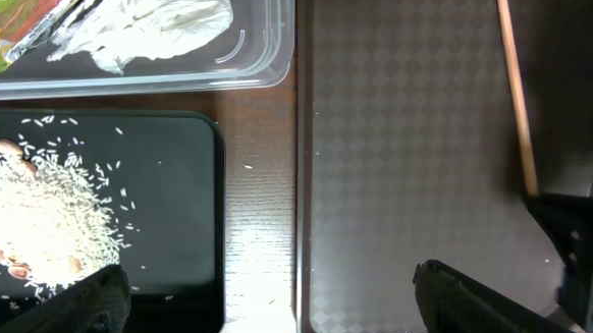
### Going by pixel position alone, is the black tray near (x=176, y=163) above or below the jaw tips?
above

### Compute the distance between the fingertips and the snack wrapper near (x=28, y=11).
~0.224 m

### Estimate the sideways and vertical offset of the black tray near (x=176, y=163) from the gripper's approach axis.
left by 0.073 m, then down by 0.044 m

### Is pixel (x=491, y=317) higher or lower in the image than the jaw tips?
lower

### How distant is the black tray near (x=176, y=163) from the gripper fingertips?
~0.187 m

